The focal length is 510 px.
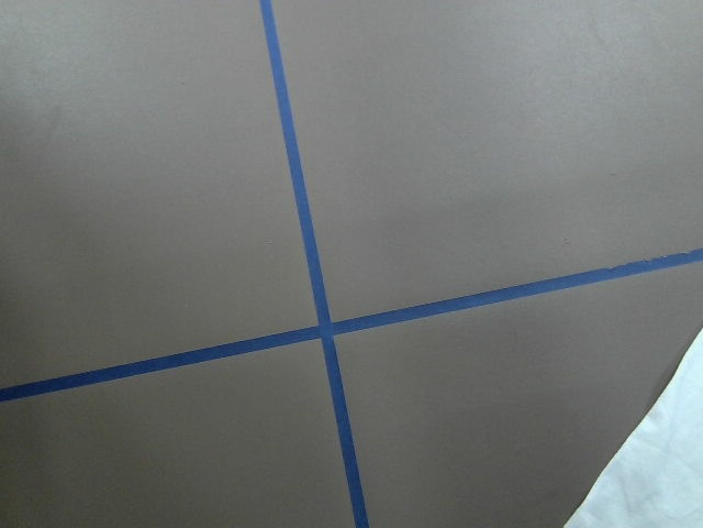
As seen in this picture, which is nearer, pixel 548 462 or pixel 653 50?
pixel 548 462

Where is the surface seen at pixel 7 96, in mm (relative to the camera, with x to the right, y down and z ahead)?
(-293, -145, 432)

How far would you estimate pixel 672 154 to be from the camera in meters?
0.43

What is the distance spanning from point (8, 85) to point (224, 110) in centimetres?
18.8

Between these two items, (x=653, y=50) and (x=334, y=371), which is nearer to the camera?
(x=334, y=371)

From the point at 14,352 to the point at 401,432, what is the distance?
0.31 meters

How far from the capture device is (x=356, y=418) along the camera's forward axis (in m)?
0.39

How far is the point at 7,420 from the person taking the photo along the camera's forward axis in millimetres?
390

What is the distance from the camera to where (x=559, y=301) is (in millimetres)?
407

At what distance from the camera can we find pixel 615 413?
0.39m

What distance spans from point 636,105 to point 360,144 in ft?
0.78

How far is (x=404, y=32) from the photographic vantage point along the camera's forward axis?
443 millimetres

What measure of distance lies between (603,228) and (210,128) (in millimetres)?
335

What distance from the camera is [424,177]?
422 millimetres

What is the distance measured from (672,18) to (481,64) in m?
0.18

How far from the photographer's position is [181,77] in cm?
43.5

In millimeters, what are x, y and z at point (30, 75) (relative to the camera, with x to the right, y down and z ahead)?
(-275, -164, 435)

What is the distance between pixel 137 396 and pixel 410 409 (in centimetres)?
21.0

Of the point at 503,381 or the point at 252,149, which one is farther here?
the point at 252,149

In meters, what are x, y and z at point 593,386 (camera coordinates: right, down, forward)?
(0.188, 0.093, 0.396)

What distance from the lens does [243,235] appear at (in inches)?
16.30
